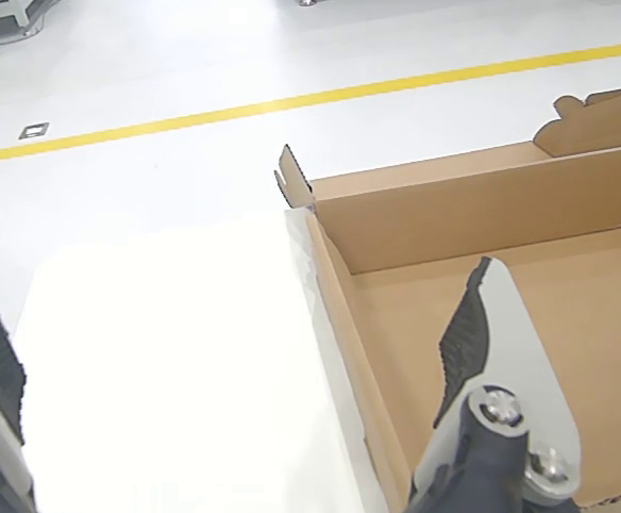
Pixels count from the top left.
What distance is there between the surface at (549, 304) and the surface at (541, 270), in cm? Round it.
3

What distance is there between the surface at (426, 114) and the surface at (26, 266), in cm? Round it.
151

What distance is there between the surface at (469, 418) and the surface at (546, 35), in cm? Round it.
268

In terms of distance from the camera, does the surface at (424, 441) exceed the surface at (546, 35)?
Nope.

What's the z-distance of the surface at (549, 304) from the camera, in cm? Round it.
39

